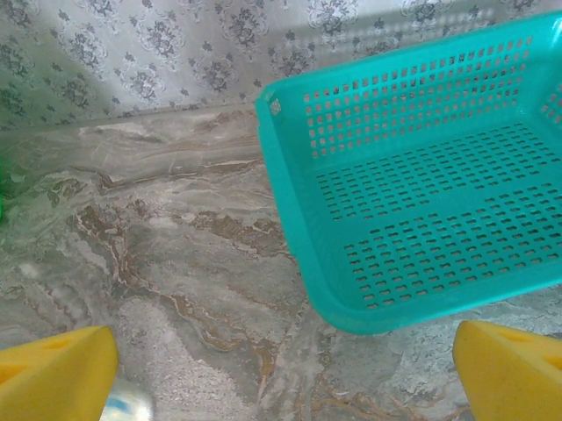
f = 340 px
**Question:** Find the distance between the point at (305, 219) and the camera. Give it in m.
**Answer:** approx. 0.249m

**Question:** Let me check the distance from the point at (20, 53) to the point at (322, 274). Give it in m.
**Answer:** approx. 0.550m

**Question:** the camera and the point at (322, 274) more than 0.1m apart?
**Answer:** yes

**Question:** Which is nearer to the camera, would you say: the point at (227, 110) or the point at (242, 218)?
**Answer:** the point at (242, 218)

